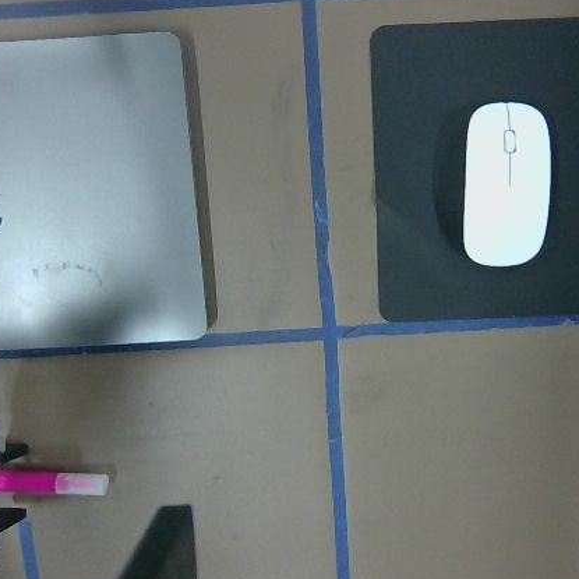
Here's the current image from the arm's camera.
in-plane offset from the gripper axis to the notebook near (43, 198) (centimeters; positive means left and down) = 22.1, -8.3
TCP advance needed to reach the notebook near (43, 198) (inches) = 12.1
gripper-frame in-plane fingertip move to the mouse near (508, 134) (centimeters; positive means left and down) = -10.1, -12.5
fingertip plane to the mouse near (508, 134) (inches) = 11.5
